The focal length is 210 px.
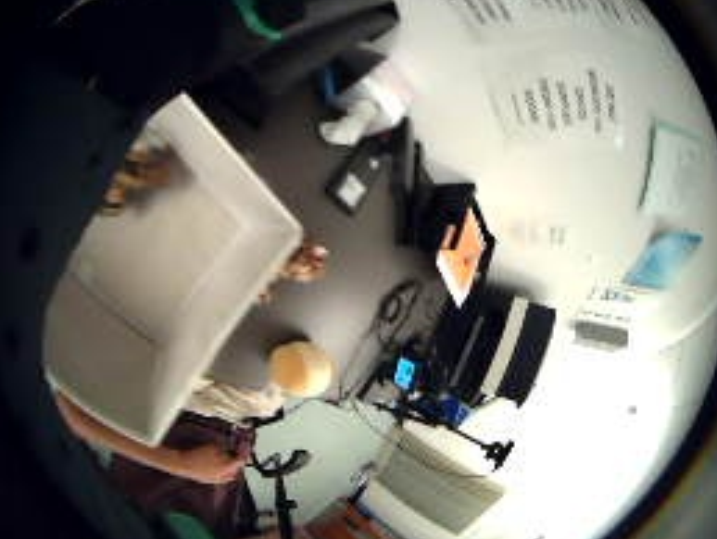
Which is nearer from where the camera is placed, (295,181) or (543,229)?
(295,181)

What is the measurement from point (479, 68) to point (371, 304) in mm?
598

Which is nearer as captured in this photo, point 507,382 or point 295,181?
point 295,181

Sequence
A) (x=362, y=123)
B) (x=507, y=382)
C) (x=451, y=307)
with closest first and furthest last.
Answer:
(x=362, y=123), (x=507, y=382), (x=451, y=307)

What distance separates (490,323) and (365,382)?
0.786 metres

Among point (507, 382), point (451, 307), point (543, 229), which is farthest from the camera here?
point (451, 307)

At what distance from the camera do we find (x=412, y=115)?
435mm

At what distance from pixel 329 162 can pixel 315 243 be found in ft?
0.574

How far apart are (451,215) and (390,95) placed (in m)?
0.358

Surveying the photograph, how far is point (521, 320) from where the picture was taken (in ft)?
2.826

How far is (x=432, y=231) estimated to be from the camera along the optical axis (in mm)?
569

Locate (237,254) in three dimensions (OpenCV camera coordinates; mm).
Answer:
(-164, -17, 260)

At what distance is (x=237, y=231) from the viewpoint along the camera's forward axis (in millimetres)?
291

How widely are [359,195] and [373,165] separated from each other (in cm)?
8.8

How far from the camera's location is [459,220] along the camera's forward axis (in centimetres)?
52.2

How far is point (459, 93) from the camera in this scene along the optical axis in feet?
1.049

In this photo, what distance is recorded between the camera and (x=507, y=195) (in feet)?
1.706

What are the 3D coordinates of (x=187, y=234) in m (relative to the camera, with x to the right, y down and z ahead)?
(-0.245, -0.042, 0.244)

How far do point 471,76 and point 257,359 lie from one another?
71.7 cm

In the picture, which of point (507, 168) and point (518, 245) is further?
point (518, 245)

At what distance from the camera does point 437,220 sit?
0.573 metres

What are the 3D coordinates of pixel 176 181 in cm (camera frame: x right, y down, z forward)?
(-25.7, -11.3, 21.5)

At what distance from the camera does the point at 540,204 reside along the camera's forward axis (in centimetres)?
46.6
